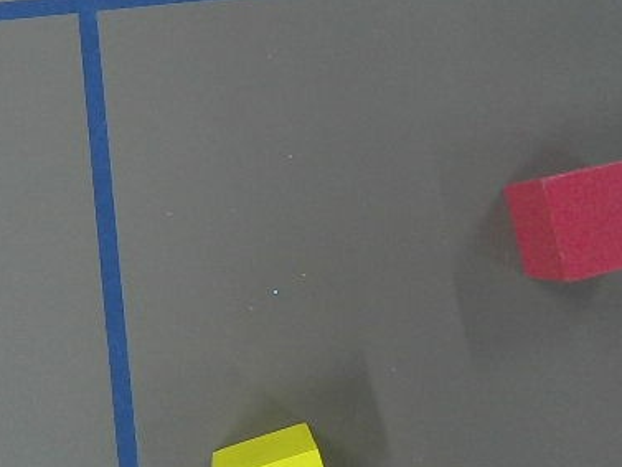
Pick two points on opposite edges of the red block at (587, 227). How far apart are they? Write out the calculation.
Actual span ≈ 4.9 cm
Endpoints: (574, 170), (599, 273)
Span in pixels = √((599 − 574)² + (273 − 170)²) = 106 px
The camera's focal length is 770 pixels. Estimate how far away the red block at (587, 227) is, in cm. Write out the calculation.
Depth = focal length × actual span / span in pixels = 770 × 4.9 / 106 = 35.6 cm
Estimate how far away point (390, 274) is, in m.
0.405
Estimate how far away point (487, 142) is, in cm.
41.3
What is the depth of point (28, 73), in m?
0.411
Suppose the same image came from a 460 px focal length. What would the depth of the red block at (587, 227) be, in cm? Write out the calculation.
Depth = focal length × actual span / span in pixels = 460 × 4.9 / 106 = 21.3 cm
